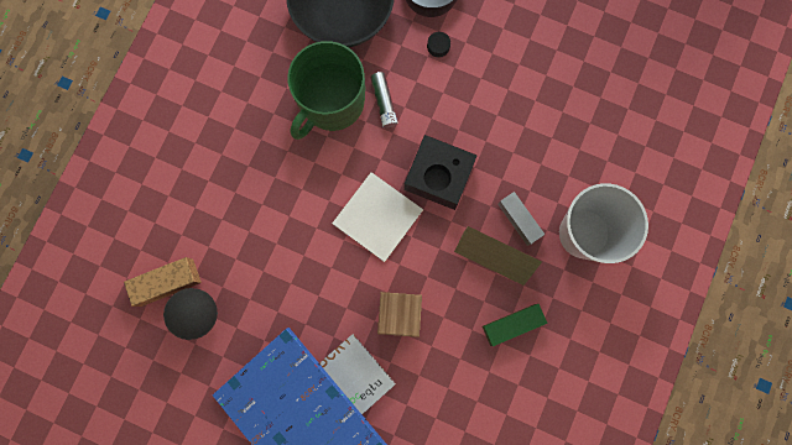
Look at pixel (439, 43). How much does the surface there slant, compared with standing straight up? 89°
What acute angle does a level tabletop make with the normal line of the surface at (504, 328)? 89°
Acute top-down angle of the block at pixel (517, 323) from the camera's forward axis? 69°
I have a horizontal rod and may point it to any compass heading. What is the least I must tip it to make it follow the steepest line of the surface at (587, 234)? 0°
